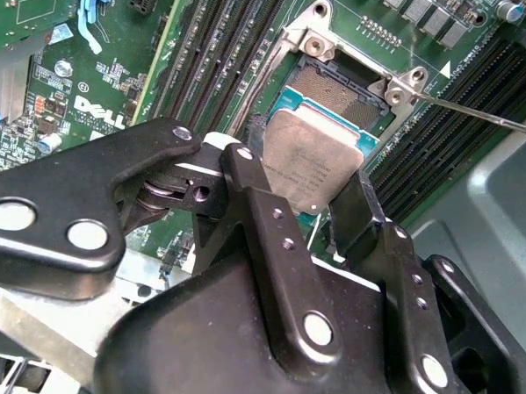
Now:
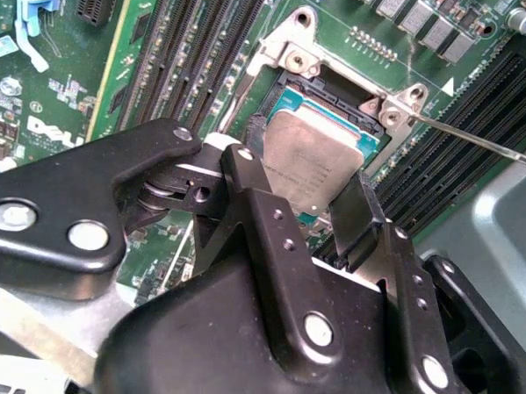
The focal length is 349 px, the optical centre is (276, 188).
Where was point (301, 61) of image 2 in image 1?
[318, 46]
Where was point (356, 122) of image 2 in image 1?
[364, 103]
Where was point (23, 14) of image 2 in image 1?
[85, 4]
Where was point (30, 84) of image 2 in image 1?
[80, 67]
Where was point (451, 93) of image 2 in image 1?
[448, 75]
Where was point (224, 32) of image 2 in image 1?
[252, 21]
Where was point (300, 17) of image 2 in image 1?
[318, 7]
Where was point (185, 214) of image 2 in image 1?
hidden
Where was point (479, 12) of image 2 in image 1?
[471, 4]
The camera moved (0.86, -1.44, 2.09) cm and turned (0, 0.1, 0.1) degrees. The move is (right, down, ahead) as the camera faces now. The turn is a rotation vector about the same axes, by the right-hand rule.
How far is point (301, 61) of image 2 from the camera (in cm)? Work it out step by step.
In image 1: (318, 46)
Lens distortion: small
Corrected for the turn = (318, 46) rotated by (0, -0.1, -0.1) degrees = (317, 46)
Parallax in x = 317 - 301 = 16 px
Pixels from centre = 317 - 276 = 41 px
Depth = (focal length × move right - pixels from centre × move ahead) / parallax = (349 × 0.86 - 41 × 2.09) / 16 = (300.14 - 85.69) / 16 = 214.45 / 16 = 13.4 cm
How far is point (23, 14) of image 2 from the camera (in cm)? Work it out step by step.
In image 1: (85, 4)
Lens distortion: small
Corrected for the turn = (85, 4) rotated by (0, -0.1, -0.1) degrees = (84, 4)
Parallax in x = 84 - 23 = 61 px
Pixels from centre = 84 - 276 = -192 px
Depth = (focal length × move right - pixels from centre × move ahead) / parallax = (349 × 0.86 - (-192) × 2.09) / 61 = (300.14 - (-401.28)) / 61 = 701.42 / 61 = 11.5 cm
